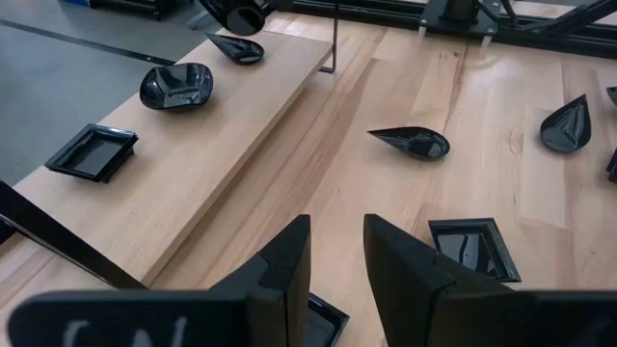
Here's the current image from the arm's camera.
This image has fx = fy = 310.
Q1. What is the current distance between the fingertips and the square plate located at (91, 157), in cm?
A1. around 31.2 cm

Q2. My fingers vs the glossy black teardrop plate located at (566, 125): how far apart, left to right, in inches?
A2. 11.6 in right

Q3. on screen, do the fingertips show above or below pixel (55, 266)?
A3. above

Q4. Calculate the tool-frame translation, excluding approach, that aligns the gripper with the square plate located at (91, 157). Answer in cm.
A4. 23.4 cm left, 3.4 cm down

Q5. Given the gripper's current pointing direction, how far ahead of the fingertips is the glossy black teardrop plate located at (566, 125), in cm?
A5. around 27.3 cm

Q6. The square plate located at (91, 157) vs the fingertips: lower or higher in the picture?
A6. higher

